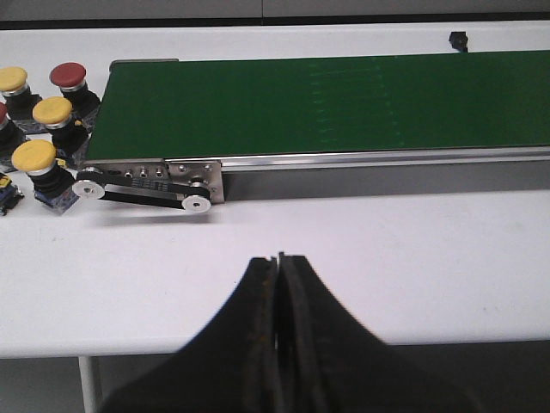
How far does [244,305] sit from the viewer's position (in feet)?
0.30

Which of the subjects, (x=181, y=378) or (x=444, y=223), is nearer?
(x=181, y=378)

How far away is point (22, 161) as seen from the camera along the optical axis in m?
0.39

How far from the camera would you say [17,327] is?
0.37 metres

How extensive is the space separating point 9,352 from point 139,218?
0.16 meters

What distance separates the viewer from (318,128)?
0.42 metres

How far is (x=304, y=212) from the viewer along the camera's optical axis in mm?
447

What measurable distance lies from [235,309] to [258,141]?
1.083 ft

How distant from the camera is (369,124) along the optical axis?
42.6 cm

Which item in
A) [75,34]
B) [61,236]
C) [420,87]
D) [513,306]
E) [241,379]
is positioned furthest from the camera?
[75,34]

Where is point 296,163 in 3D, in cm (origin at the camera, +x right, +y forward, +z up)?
(2.0, 40.7, 2.3)

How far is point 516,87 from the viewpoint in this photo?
1.505ft

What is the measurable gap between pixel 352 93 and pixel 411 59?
0.09 metres

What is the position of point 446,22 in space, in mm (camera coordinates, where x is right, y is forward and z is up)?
(265, 660, 255)

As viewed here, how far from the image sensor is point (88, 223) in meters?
0.44

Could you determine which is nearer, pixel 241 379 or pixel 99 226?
pixel 241 379

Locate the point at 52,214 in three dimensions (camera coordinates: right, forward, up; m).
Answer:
(-0.233, 0.445, -0.029)

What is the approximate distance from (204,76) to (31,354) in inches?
12.45

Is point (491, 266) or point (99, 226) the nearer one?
point (491, 266)

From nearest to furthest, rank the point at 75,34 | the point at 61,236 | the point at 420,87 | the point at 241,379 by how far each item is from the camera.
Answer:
the point at 241,379, the point at 61,236, the point at 420,87, the point at 75,34

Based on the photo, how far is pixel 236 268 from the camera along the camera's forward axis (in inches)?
16.05

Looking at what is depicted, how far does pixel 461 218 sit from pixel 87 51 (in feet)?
1.79

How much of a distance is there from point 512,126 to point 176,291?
365mm
